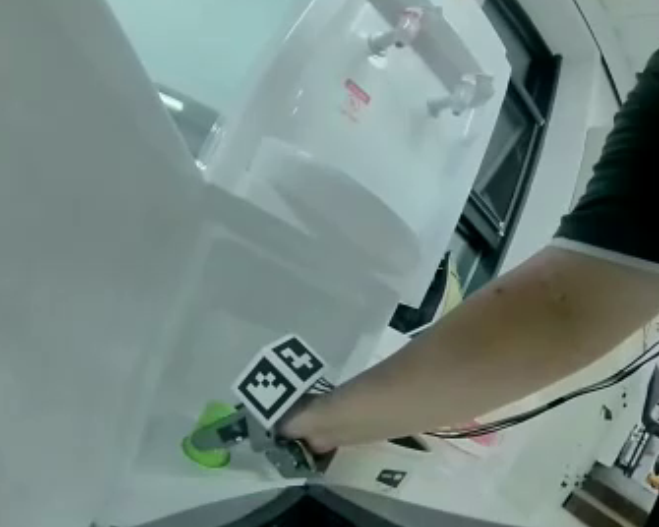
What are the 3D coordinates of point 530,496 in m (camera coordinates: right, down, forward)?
(0.771, 0.779, 0.766)

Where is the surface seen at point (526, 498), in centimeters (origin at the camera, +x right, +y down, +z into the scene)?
(75.4, 78.4, 76.4)

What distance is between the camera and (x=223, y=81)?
2.983ft

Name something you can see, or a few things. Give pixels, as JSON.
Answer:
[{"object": "white plastic water dispenser", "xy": [353, 83]}]

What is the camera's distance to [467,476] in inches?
26.77

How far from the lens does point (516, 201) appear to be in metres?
1.538

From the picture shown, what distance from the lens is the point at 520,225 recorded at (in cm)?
146.7

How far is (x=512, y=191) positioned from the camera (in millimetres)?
1573

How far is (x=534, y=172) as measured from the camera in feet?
5.060

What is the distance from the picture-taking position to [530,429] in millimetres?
858

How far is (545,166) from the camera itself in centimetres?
150.5
